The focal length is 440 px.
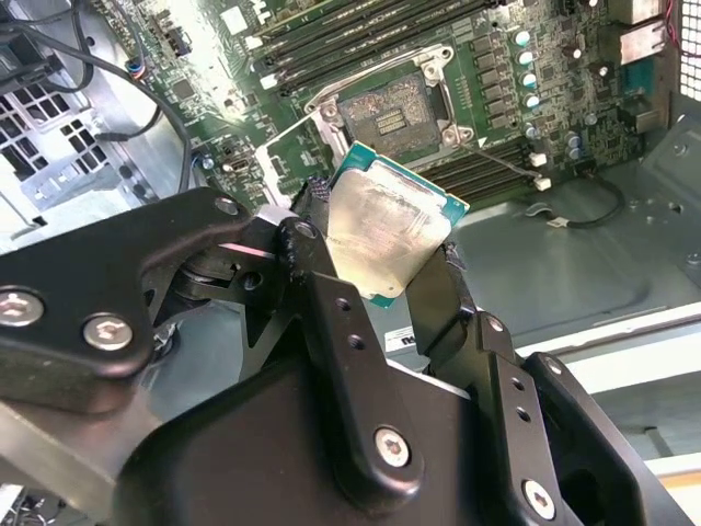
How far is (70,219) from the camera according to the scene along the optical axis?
25.6cm

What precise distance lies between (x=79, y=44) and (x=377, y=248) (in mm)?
248

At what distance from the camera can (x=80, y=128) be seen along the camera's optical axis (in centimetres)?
30.7

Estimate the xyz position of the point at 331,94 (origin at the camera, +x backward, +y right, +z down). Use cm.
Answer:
(-28.7, -1.1, -11.0)

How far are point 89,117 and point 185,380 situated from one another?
0.667 feet

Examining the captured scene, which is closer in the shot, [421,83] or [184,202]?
[184,202]

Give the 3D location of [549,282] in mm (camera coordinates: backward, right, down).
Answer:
(-261, 121, 13)

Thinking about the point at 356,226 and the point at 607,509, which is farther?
the point at 356,226

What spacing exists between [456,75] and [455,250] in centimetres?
17.7

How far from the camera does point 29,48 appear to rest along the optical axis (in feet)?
0.76

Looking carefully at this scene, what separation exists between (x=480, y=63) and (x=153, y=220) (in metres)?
0.25

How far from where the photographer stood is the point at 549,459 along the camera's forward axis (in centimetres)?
7.7

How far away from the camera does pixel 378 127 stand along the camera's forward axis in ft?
0.98

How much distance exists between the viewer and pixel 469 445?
79mm

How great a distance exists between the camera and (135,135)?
311 mm

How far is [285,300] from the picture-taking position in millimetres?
96

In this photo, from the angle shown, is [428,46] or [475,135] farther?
[475,135]
